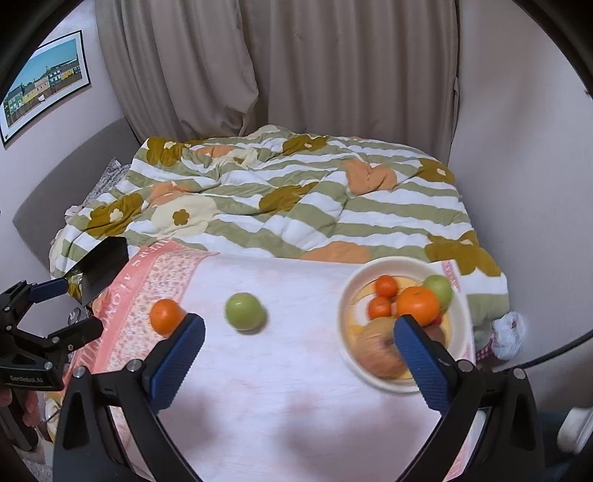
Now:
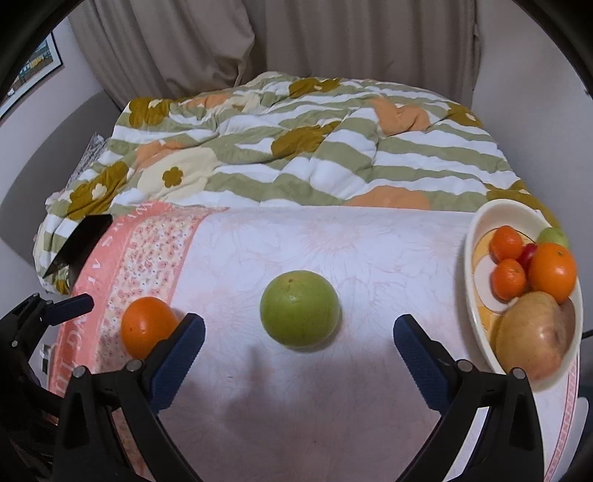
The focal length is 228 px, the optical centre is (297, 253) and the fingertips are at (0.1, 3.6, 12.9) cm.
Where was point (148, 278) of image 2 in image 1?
[165, 290]
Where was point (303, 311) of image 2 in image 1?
[242, 309]
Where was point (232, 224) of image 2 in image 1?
[218, 265]
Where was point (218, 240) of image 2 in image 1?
[210, 273]
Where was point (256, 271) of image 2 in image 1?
[228, 292]
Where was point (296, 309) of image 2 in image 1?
[239, 308]
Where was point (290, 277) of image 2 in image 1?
[238, 294]
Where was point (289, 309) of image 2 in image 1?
[236, 307]
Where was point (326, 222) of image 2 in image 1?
[269, 269]
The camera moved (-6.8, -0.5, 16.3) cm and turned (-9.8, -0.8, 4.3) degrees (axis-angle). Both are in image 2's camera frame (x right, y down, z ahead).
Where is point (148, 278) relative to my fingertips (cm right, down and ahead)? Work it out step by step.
Match in image 1: (165, 290)
Lens distortion: too large to triangulate
Estimated depth ≈ 21.2 cm
Right of the camera ≈ -16.4 cm
Down from the camera ≈ 2.8 cm
From the fingertips = (right, down, depth) - fingertips = (-16.4, 2.8, 21.2) - (0.1, 3.6, 12.9) = (-16.5, -0.8, 8.3) cm
Between the fingers? no
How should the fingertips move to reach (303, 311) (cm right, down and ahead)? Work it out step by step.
Match in image 1: (242, 309)
Lens distortion: too large to triangulate
Estimated depth ≈ 13.0 cm
Right of the camera = (x - centre x) * depth / focal length = (303 - 297) * 13.0 / 228 = 0.3 cm
Down from the camera = (y - centre y) * depth / focal length = (311 - 253) * 13.0 / 228 = 3.3 cm
From the fingertips = (right, down, depth) - fingertips = (0.3, 3.3, 13.0) - (0.1, 3.6, 12.9) = (0.2, -0.3, 0.1) cm
Between the fingers? yes
